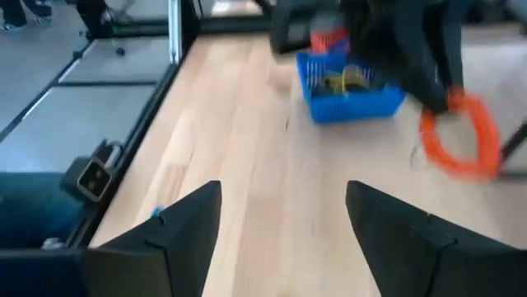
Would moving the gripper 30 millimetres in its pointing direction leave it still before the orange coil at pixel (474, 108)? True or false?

True

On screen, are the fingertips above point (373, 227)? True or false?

True

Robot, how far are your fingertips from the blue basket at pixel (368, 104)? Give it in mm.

314

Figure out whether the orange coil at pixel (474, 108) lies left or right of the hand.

right

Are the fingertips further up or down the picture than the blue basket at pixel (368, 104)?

Down

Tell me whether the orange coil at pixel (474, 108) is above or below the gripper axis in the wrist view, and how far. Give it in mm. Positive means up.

+22

